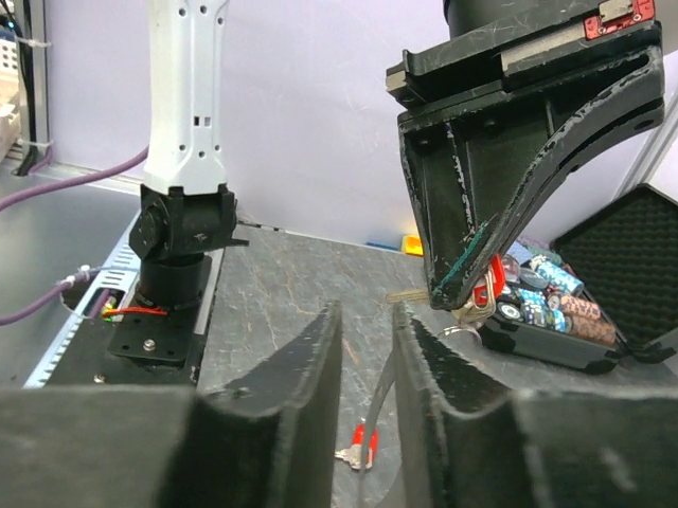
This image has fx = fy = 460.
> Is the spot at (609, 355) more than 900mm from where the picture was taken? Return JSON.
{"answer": false}
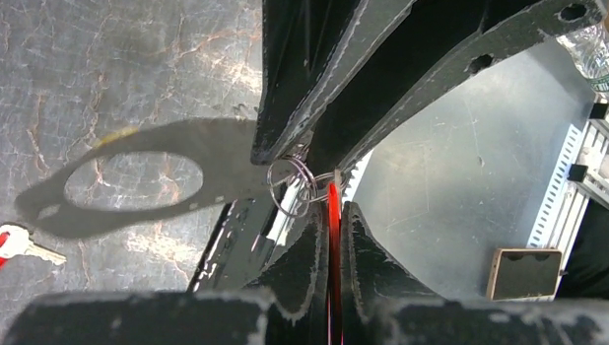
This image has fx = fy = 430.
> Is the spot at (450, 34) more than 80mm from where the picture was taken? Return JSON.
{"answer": true}
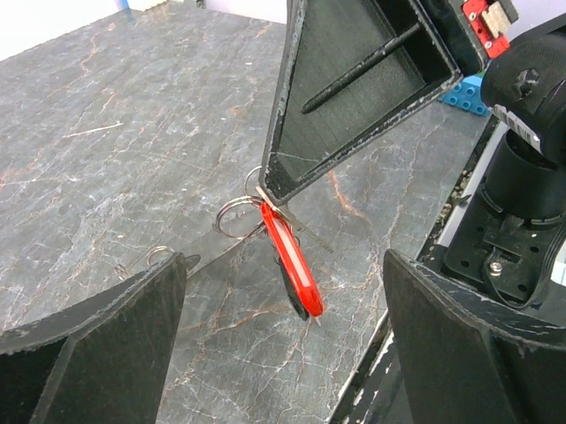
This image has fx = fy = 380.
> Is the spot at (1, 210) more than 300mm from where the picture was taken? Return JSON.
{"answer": true}
